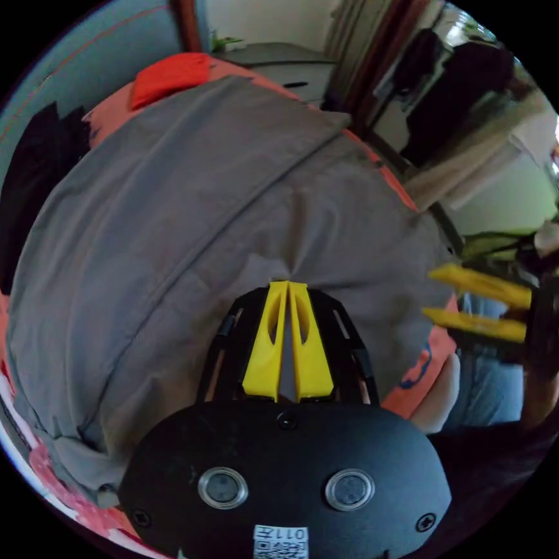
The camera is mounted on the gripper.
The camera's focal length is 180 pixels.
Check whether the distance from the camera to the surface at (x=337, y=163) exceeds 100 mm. Yes.
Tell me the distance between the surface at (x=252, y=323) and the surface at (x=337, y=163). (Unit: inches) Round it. roughly 9 in
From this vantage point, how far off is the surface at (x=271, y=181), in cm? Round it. That's 19 cm.
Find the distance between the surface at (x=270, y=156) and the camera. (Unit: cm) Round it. About 21 cm from the camera.
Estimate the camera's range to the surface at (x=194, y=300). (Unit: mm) Roughly 167 mm from the viewpoint.
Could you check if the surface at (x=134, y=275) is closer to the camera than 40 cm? Yes.
